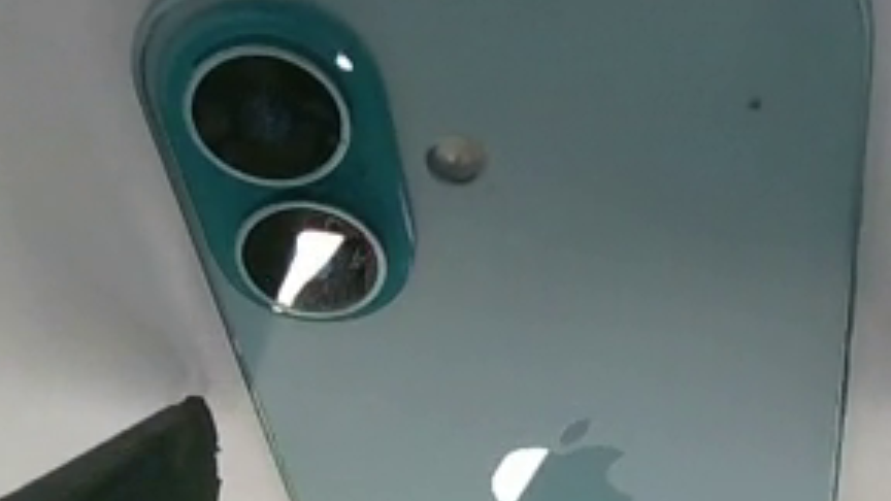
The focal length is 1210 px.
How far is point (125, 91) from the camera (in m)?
0.125
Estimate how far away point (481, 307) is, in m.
0.145
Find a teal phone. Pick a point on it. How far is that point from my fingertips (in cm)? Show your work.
Where the fingertips would meet: at (559, 435), depth ~ 14.9 cm
Teal phone: at (552, 378), depth ~ 15.4 cm
Forward = object depth - fingertip depth = 15.4 - 14.9 = 0.5 cm
Right of the fingertips ~ -0.1 cm
Down from the fingertips ~ -0.7 cm
Straight-line distance = sqrt(forward**2 + right**2 + down**2) = sqrt(0.5**2 + (-0.1)**2 + (-0.7)**2) = 0.9 cm
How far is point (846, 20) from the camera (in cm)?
11.9
